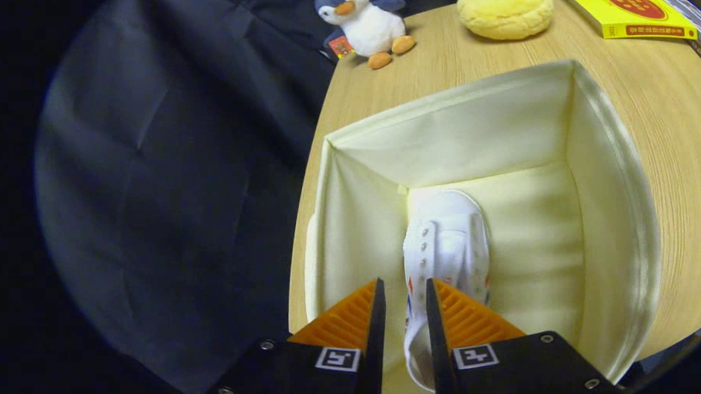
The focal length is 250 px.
Can you tell me which is farther away, the spot at pixel 577,208 or the spot at pixel 235,149? Use a full sentence.
As for the spot at pixel 577,208 and the spot at pixel 235,149, the farther away is the spot at pixel 235,149.

Can you tell me which is farther away, the spot at pixel 420,179 or the spot at pixel 314,239? Use a full sentence.
As for the spot at pixel 420,179 and the spot at pixel 314,239, the farther away is the spot at pixel 420,179.

Report the depth value at the spot at pixel 537,266. Use a full sentence.
The photo places the spot at pixel 537,266 at a depth of 0.192 m.

Estimate the camera's range to the spot at pixel 375,196. Use a full sentence.
The camera sees the spot at pixel 375,196 at a depth of 0.236 m.

